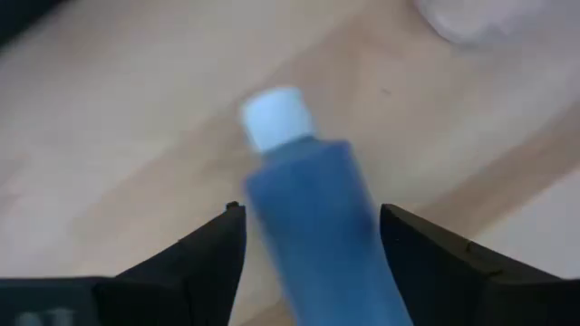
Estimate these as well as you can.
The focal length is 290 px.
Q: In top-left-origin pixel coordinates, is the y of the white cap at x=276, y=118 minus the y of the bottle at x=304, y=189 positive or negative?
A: negative
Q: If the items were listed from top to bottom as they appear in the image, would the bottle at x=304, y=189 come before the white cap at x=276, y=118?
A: no
